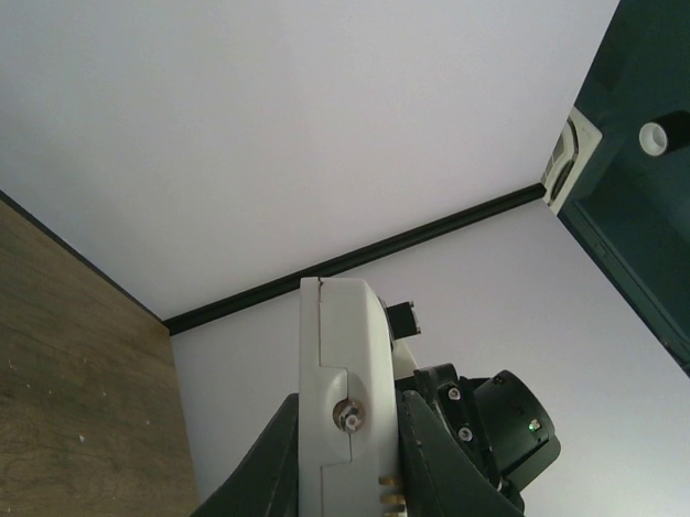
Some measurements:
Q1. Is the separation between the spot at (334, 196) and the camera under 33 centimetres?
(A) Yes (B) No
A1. (B)

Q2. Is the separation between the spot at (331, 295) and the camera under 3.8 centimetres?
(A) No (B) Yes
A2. (A)

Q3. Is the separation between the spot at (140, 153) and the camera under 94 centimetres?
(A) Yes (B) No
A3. (A)

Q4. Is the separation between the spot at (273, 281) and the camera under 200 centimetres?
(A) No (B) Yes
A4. (B)

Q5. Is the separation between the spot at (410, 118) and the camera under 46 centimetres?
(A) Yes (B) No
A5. (B)

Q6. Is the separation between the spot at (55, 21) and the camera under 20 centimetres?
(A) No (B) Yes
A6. (A)

